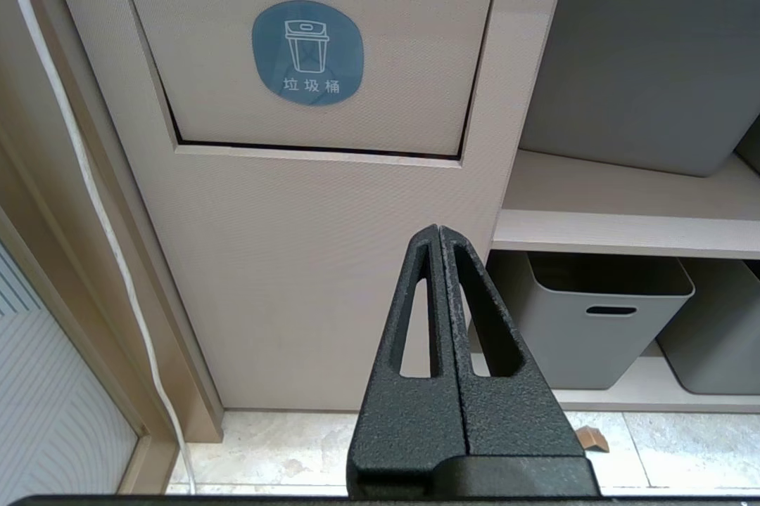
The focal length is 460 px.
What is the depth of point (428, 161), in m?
0.497
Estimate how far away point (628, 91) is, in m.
0.643
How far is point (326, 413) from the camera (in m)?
0.871
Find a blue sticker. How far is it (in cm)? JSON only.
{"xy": [306, 37], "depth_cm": 40.3}
